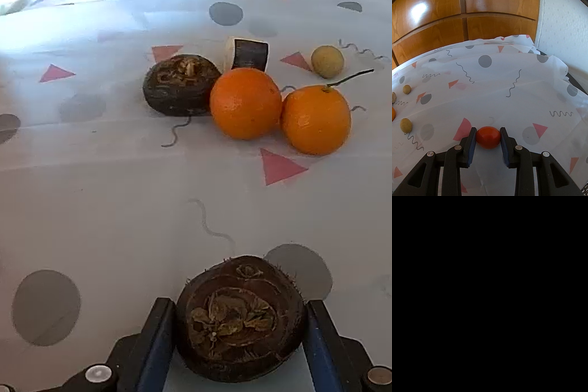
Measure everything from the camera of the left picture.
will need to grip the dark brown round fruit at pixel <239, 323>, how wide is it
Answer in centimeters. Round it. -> Approx. 4 centimeters
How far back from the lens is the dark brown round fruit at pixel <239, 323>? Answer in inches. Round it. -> Approx. 4 inches
